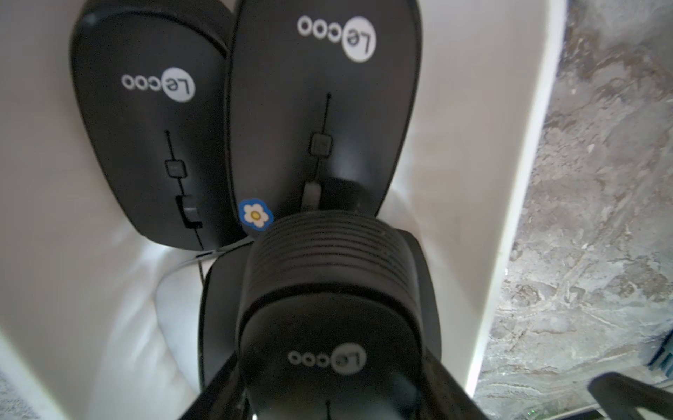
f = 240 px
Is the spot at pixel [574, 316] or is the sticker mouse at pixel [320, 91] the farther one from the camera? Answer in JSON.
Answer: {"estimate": "spot at pixel [574, 316]"}
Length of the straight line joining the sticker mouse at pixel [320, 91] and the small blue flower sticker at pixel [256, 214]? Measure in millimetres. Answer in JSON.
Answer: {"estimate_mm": 42}
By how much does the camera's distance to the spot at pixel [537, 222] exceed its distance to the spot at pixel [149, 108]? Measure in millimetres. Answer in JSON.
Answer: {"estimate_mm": 102}
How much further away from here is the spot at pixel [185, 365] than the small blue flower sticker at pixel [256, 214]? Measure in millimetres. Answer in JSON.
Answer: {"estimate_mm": 48}
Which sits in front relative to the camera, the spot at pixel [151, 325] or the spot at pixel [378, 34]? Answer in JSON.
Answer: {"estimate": "spot at pixel [378, 34]"}
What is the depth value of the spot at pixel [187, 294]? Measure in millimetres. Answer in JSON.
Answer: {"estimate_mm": 122}
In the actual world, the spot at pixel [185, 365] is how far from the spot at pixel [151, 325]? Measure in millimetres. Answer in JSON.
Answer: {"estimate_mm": 32}
